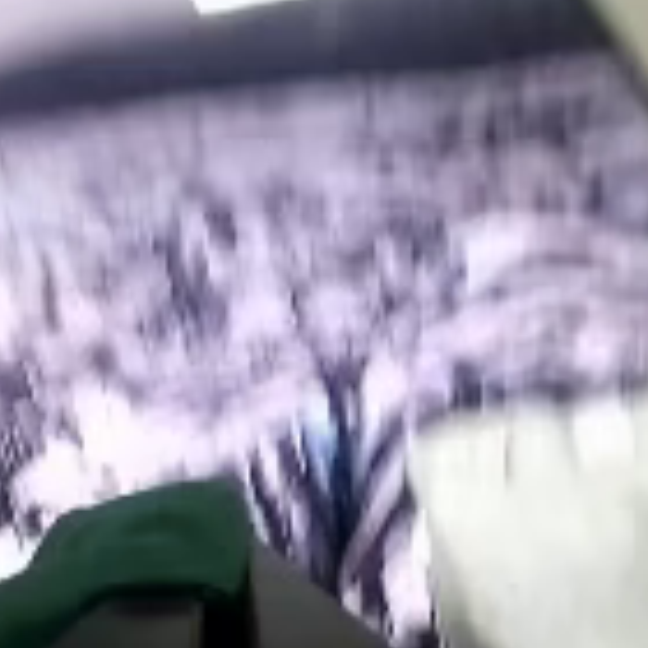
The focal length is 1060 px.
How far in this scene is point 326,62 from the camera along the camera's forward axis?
87.4cm

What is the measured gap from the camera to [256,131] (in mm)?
828

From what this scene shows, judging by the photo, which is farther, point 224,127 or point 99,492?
point 224,127

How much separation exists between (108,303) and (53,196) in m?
0.104

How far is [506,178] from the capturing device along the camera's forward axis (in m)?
0.826

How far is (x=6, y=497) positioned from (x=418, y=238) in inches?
13.61

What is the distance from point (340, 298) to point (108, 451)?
19.5 centimetres

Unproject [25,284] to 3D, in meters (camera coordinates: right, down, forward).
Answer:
(-0.206, -0.028, 0.724)

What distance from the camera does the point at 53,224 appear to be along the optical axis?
0.756 metres

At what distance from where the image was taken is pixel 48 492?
2.099ft

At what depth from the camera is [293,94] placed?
0.853m

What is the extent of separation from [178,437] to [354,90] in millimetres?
339

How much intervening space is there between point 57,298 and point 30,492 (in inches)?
5.84

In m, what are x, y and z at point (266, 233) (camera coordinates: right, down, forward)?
(-0.042, -0.065, 0.775)

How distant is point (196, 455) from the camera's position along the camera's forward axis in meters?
0.665

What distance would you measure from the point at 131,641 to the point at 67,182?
2.286 feet

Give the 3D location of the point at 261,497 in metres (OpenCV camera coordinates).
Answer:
(-0.038, 0.107, 0.653)

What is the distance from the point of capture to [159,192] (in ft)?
2.575

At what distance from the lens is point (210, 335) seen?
0.718 metres
